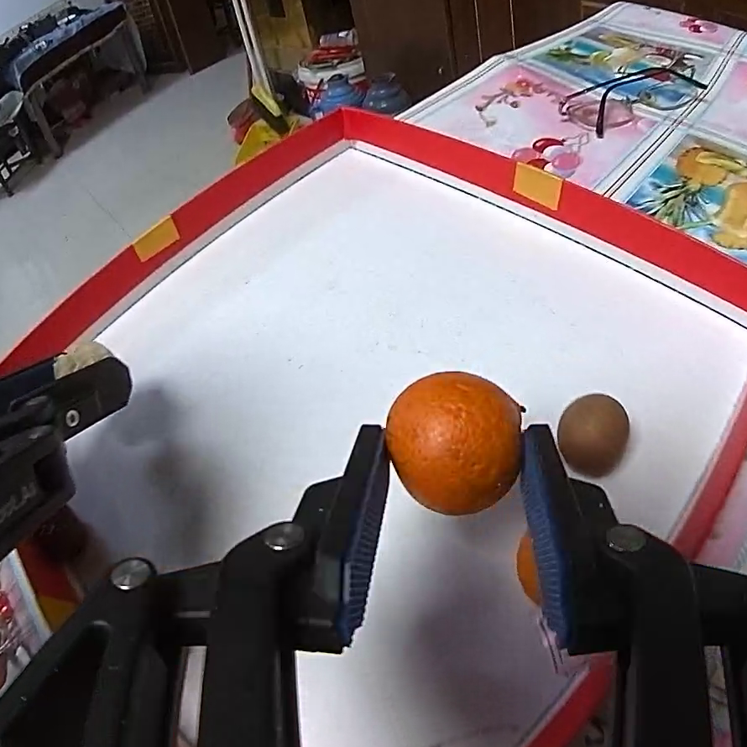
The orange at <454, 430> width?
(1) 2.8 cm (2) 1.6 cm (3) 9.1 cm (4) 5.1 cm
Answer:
1
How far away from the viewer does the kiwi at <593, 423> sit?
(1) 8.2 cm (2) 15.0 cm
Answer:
2
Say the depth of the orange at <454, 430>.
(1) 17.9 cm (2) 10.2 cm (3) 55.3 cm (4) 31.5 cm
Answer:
2
